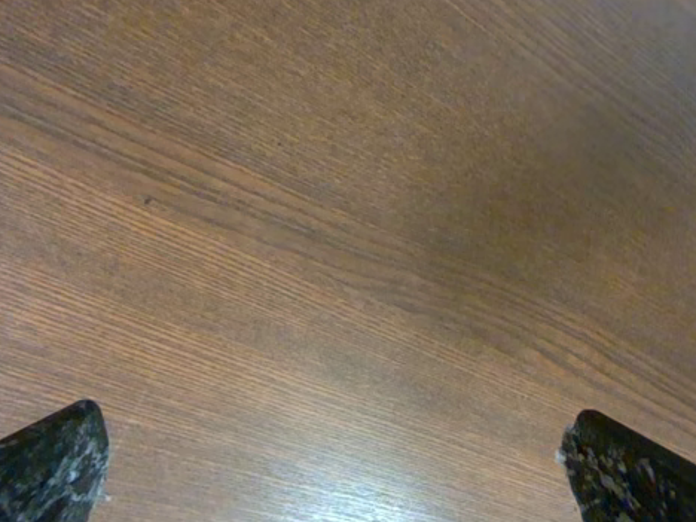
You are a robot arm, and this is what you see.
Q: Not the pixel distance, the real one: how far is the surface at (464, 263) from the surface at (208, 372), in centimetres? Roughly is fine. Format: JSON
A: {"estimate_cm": 16}
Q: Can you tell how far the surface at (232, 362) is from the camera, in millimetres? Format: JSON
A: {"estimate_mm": 244}
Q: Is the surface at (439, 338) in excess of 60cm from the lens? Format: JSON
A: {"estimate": false}
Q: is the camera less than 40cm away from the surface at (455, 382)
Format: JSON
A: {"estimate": true}
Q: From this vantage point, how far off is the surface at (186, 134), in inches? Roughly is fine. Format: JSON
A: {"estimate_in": 9}
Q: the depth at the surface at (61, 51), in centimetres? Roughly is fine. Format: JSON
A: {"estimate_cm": 21}
